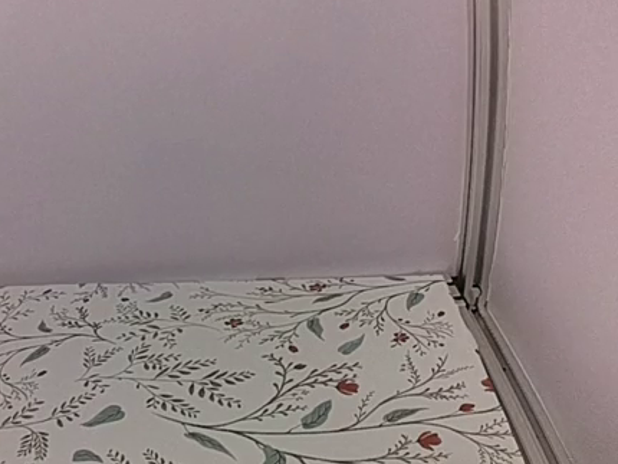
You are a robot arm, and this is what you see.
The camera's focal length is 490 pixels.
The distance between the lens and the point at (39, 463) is 26.2 cm.
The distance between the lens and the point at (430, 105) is 45.8 cm.
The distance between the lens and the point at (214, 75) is 44.1 cm.
